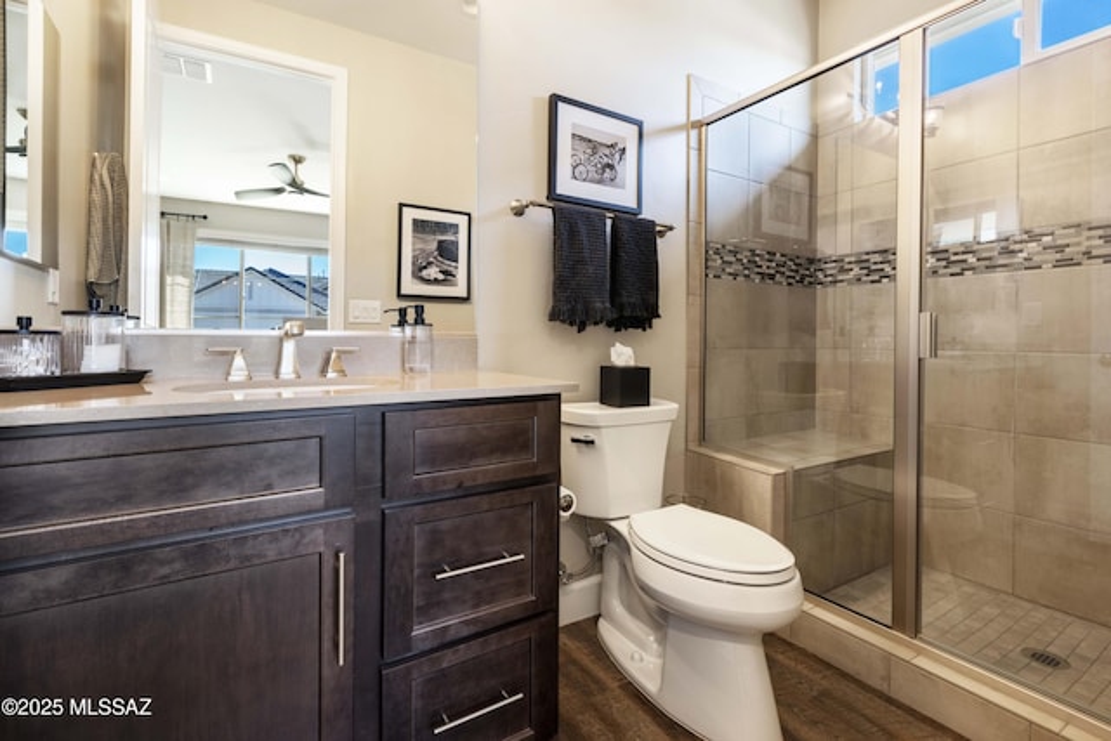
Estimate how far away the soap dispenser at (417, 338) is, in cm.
156.5
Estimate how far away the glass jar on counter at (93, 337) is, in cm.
114.0
